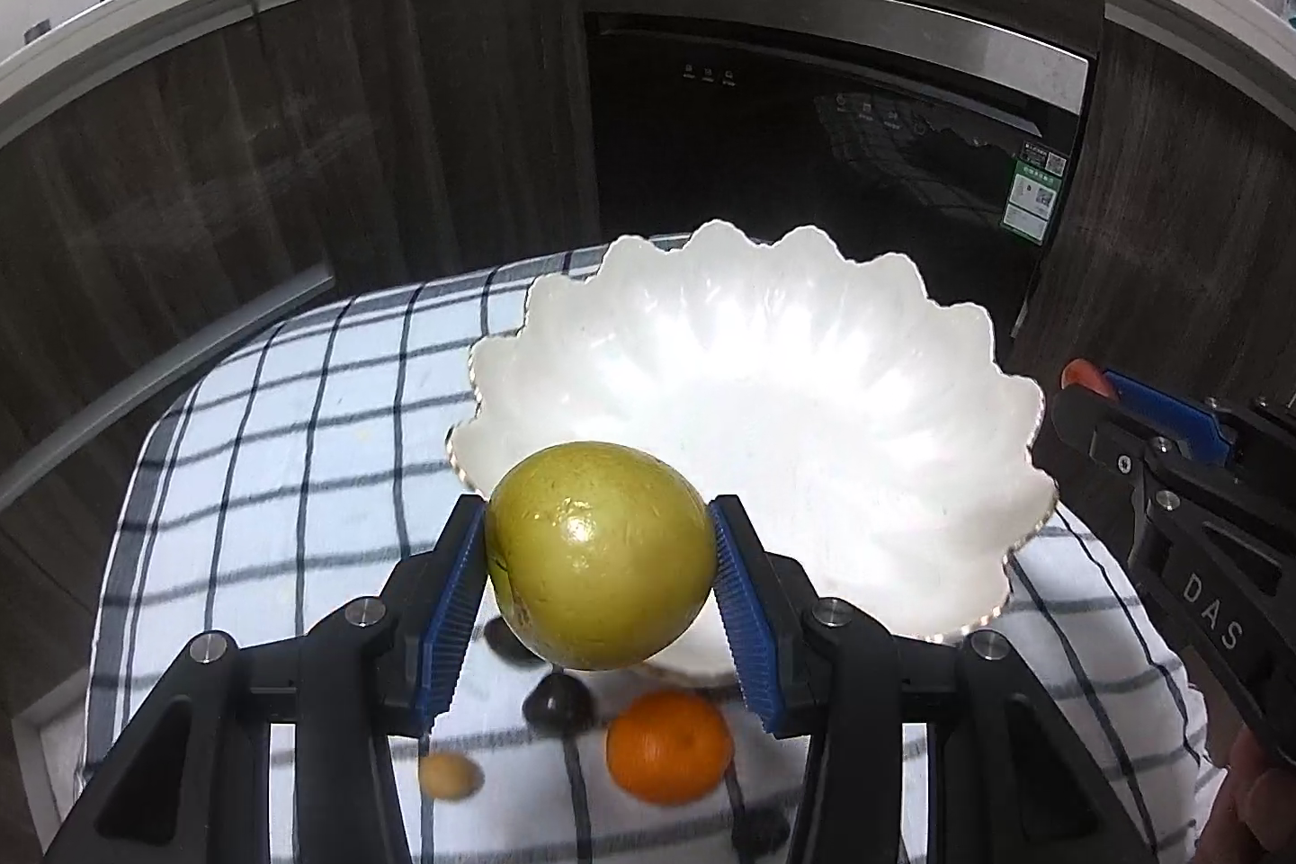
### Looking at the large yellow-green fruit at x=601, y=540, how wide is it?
4.2 cm.

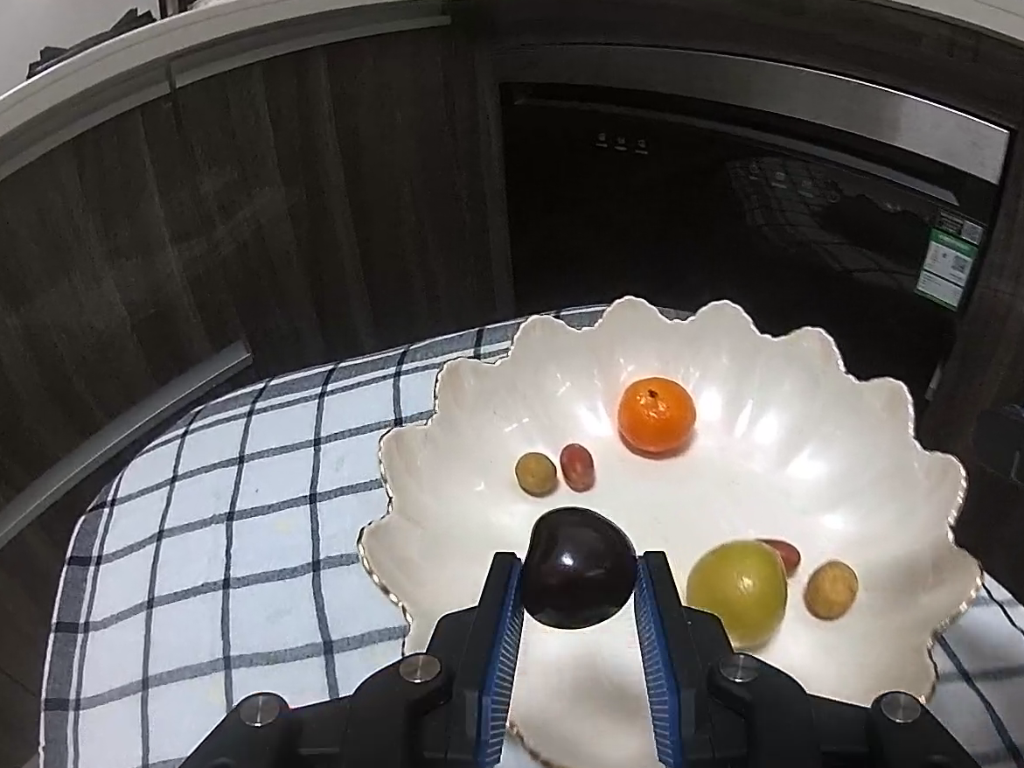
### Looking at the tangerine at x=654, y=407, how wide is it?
4.6 cm.

